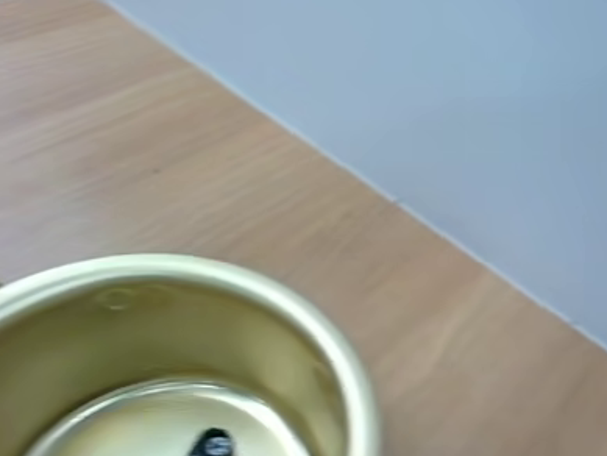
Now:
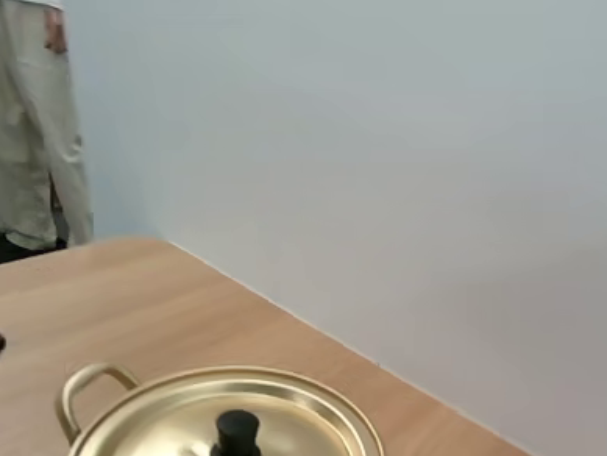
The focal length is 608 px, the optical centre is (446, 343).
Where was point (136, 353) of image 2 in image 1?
[44, 185]
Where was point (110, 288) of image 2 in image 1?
[10, 77]
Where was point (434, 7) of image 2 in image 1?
out of view
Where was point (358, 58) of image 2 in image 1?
out of view
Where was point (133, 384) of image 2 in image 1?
out of view
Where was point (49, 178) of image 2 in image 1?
out of view
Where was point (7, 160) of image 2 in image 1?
out of view
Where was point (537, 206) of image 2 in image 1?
out of view
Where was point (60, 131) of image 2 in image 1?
out of view
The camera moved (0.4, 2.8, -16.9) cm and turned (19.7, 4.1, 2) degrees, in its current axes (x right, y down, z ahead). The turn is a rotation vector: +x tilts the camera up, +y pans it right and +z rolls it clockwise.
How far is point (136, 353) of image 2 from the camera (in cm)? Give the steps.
In image 1: (44, 185)
Lens distortion: small
Without the rotation = (44, 185) rotated by (-19.7, -4.1, -2) degrees = (-12, 410)
Parallax in x = -12 - 136 = -148 px
Pixels from centre = -12 - 446 = -458 px
Depth = (focal length * move right - pixels from centre * move ahead) / parallax = (608 * 0.4 - (-458) * (-16.9)) / (-148) = (243.2 - 7740.2) / (-148) = -7497 / (-148) = 50.7 cm
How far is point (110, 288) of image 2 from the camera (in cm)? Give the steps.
In image 1: (10, 77)
Lens distortion: too large to triangulate
Estimated depth ~ 57.6 cm
